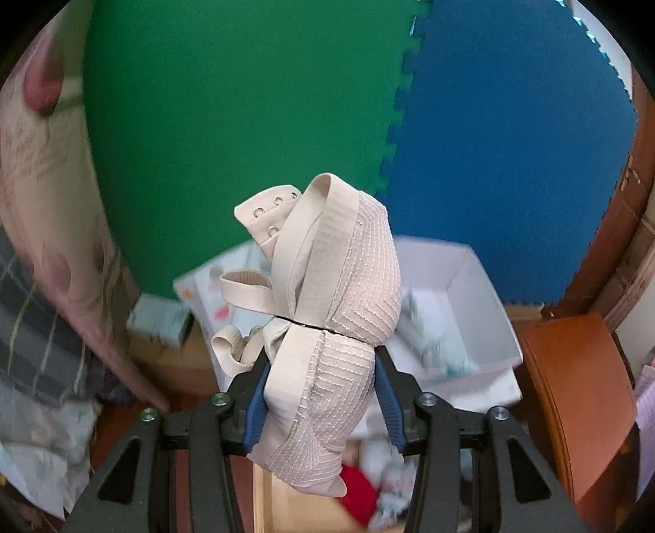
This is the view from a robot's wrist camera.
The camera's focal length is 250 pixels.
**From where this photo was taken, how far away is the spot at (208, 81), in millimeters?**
301 millimeters

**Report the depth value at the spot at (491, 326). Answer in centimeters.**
31.1 centimeters

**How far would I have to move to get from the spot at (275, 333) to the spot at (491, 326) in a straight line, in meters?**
0.345 meters

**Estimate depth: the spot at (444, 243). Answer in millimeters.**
390 millimeters

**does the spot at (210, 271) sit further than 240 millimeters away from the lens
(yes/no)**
Yes

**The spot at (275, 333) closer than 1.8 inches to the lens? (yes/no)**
No

